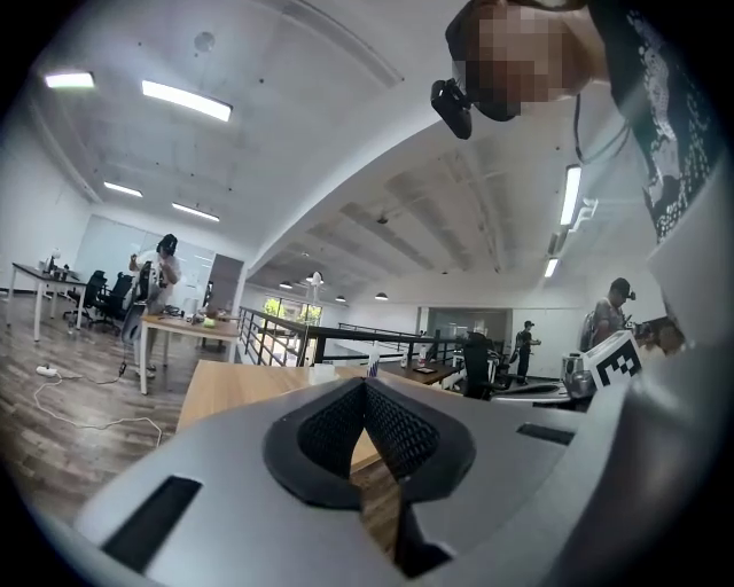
The distance between the lens and the surface at (469, 333) is 171 centimeters.
The distance between the lens and the surface at (362, 298) is 698 centimeters.
The distance between the lens and the surface at (428, 193) is 282 centimeters.
The distance between the lens and the surface at (406, 222) is 392 centimeters.
The distance between the lens and the surface at (381, 291) is 677 centimeters.
The distance between the lens and the surface at (443, 287) is 572 centimeters.
